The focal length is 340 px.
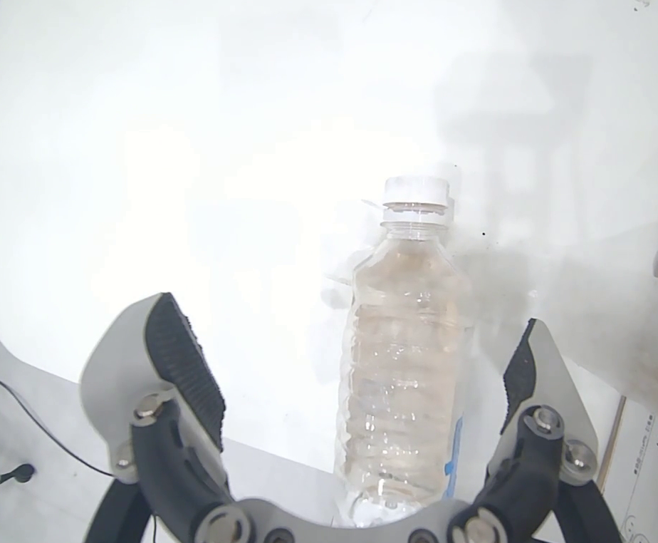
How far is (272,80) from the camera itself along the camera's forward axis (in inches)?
8.01

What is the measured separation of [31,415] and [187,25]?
1.456m

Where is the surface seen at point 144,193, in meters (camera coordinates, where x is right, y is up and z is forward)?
(-0.119, 0.050, 0.232)

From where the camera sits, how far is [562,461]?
75 millimetres

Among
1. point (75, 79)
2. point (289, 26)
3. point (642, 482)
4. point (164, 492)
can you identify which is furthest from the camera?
point (75, 79)

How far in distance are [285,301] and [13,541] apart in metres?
1.952

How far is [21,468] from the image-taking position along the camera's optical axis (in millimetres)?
1153

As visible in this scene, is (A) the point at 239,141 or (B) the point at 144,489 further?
(A) the point at 239,141

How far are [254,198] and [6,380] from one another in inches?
57.76

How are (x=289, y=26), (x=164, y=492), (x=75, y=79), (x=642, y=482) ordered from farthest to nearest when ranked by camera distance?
(x=75, y=79)
(x=289, y=26)
(x=642, y=482)
(x=164, y=492)

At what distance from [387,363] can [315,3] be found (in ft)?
0.637

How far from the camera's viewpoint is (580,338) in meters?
0.174

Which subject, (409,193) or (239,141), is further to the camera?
(239,141)

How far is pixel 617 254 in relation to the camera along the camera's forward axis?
16.6cm

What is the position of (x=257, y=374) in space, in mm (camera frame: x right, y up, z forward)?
(-48, -69, 226)

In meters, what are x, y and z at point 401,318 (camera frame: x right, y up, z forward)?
(0.032, -0.021, 0.149)

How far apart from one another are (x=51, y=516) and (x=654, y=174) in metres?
1.838

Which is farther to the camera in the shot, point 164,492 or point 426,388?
point 426,388

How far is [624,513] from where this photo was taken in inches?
5.75

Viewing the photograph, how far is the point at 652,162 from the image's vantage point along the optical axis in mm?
158

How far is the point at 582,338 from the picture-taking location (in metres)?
0.174

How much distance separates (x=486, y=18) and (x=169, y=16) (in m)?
0.181

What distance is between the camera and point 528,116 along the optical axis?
172mm
